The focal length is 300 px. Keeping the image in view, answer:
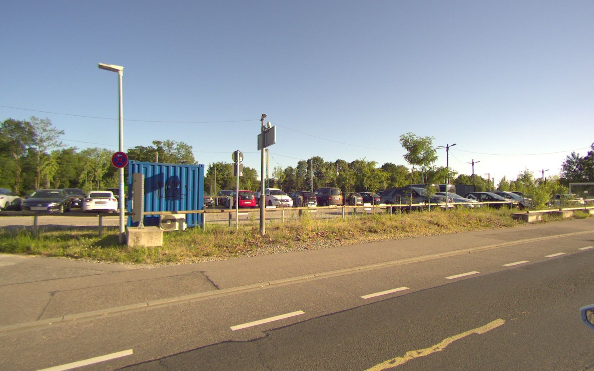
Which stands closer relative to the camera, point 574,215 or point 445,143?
point 574,215

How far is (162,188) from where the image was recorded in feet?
34.5

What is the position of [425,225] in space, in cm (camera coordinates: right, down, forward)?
(512, 148, 1232)

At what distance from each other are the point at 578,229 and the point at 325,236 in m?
11.7

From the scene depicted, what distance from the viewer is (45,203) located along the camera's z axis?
1725cm

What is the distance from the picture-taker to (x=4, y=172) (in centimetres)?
7773

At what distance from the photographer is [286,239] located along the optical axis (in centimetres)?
914

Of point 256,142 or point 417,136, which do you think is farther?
point 417,136

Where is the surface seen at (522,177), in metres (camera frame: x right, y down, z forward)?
(16.54, -0.75, 22.61)

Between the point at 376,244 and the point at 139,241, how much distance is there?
21.2 ft

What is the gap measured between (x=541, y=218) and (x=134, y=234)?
63.3 ft

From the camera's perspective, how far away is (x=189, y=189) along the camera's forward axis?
11.0m

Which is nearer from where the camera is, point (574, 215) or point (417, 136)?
point (417, 136)

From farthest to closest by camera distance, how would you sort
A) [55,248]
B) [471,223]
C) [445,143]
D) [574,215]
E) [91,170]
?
[445,143] → [91,170] → [574,215] → [471,223] → [55,248]

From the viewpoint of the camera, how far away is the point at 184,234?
30.9ft

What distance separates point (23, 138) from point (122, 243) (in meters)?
99.8

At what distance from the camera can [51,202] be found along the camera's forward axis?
57.3ft

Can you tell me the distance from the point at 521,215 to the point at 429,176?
573cm

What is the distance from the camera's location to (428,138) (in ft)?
51.3

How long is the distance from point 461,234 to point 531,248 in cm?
248

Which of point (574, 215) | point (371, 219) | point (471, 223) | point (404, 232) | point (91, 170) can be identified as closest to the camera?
point (404, 232)

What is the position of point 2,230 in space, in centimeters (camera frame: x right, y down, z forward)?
(-995, 137, 1022)

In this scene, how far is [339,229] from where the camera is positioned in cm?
1067
